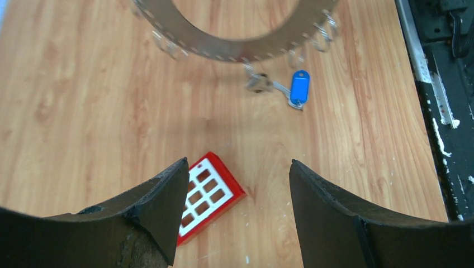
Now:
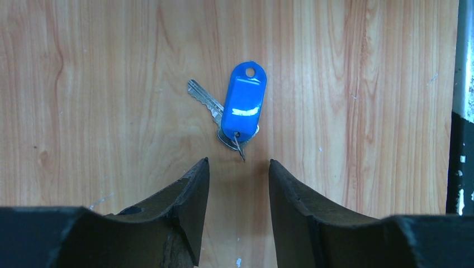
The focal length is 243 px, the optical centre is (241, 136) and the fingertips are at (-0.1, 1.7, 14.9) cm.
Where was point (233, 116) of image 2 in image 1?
[295, 94]
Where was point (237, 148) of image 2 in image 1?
[299, 107]
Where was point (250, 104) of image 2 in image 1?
[303, 87]
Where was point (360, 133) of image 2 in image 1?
[363, 94]
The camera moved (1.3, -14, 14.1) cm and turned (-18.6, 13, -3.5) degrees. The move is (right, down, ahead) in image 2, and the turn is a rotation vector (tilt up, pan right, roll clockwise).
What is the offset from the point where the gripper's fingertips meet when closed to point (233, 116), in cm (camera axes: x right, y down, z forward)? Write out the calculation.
Match in image 1: (295, 94)
Lens distortion: small
With the camera's turn undone = (295, 94) rotated by (18.6, -13, 3.5) degrees = (247, 9)
Shift in y = 9 - 116 = -107 px
Pixels from centre = 9 - 136 = -127 px
Depth = (focal length * move down - pixels from centre * move ahead) / shift = (243 * (-14) - (-127) * 14.1) / (-107) = (-3402 - (-1790.7)) / (-107) = -1611.3 / (-107) = 15.1 cm
Right of the camera = (x - centre x) * depth / focal length = (233 - 241) * 15.1 / 243 = -0.5 cm
Down from the camera = (y - centre y) * depth / focal length = (116 - 136) * 15.1 / 243 = -1.2 cm
Offset = (right, down, depth) - fingertips = (-0.5, -1.2, 15.1) - (-0.1, 1.7, 14.9) = (-0.4, -2.9, 0.2) cm
If I closed now, would that point be between the fingertips? no
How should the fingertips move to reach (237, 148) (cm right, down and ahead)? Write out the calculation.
Match in image 1: (299, 107)
Lens distortion: small
With the camera's turn undone = (299, 107) rotated by (18.6, -13, 3.5) degrees = (249, 25)
Shift in y = 25 - 148 = -123 px
Pixels from centre = 25 - 136 = -111 px
Depth = (focal length * move down - pixels from centre * move ahead) / shift = (243 * (-14) - (-111) * 14.1) / (-123) = (-3402 - (-1565.1)) / (-123) = -1836.9 / (-123) = 14.9 cm
Right of the camera = (x - centre x) * depth / focal length = (237 - 241) * 14.9 / 243 = -0.2 cm
Down from the camera = (y - centre y) * depth / focal length = (148 - 136) * 14.9 / 243 = 0.7 cm
Offset = (right, down, depth) - fingertips = (-0.2, 0.7, 14.9) - (-0.1, 1.7, 14.9) = (-0.1, -1.0, 0.0) cm
If I closed now, would that point be between the fingertips? maybe
